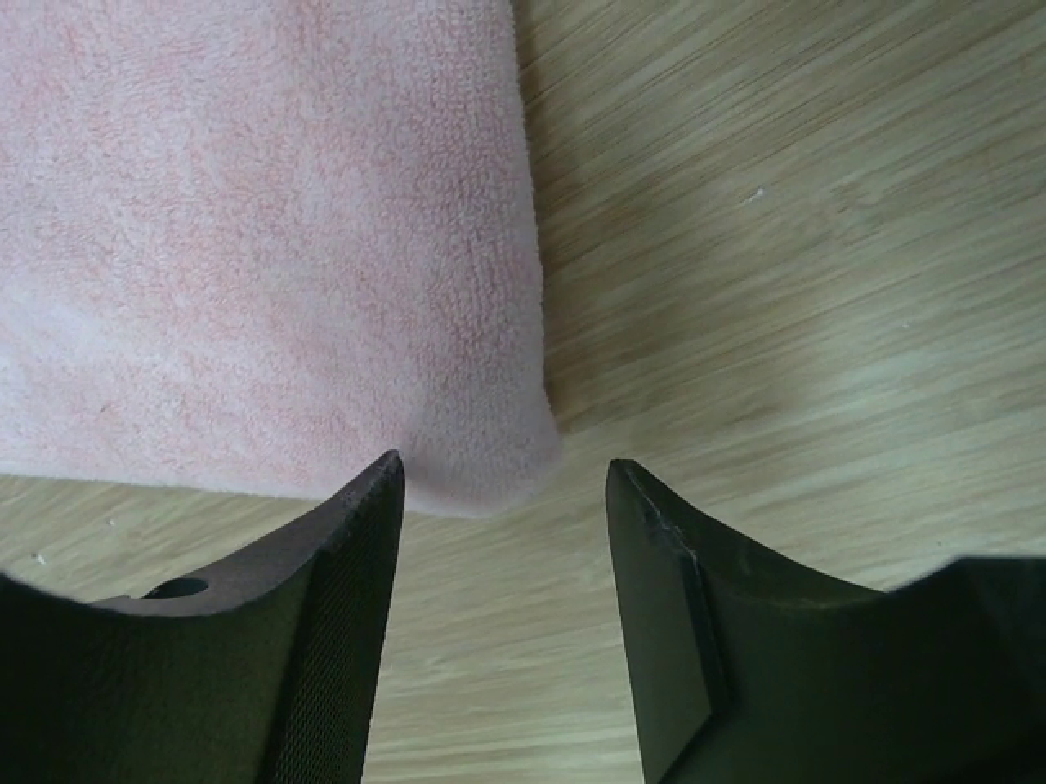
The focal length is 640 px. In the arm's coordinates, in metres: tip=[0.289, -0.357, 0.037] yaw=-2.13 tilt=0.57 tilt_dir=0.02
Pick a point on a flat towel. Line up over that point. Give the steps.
Flat towel: at (263, 229)
Spot straight below the gripper: (519, 460)
Gap right in the picture ≈ -0.059 m
Gap up in the picture ≈ 0.053 m
Picture right, in the arm's axes = (cos(yaw), sin(yaw)) = (cos(-2.13), sin(-2.13)) = (-0.531, -0.848)
Picture up, in the arm's axes = (-sin(yaw), cos(yaw)) = (0.848, -0.531)
Move = gap right × picture right + gap up × picture up = -0.059 × (-0.531, -0.848) + 0.053 × (0.848, -0.531) = (0.076, 0.022) m
Target = tip + move = (0.289, -0.357) + (0.076, 0.022) = (0.365, -0.335) m
Distance to move = √(0.076² + 0.022²) = 0.079 m
Already lined up (within 0.02 m)? 0.079 ≥ 0.02, so no
